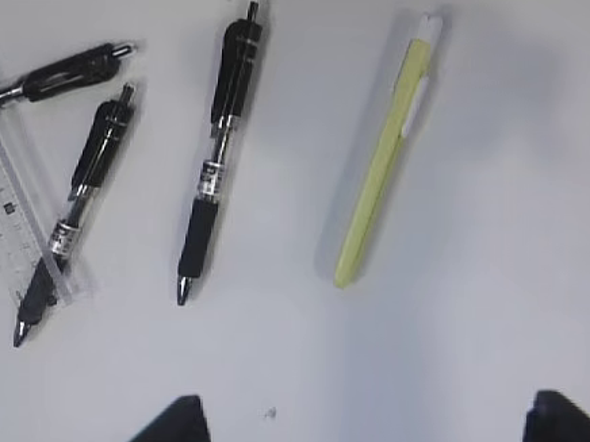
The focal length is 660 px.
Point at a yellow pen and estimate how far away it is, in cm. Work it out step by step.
Pixel: (412, 83)
Opposite edges: (343, 287), (433, 16)
Span in pixels = sqrt((433 - 343)**2 + (287 - 16)**2) = 286 px
Actual span ~ 12.6 cm
Distance from the camera = focal length * actual span / span in pixels = 660 * 12.6 / 286 = 29.1 cm
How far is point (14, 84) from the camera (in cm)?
33.1
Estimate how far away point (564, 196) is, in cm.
29.6
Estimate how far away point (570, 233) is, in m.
0.298
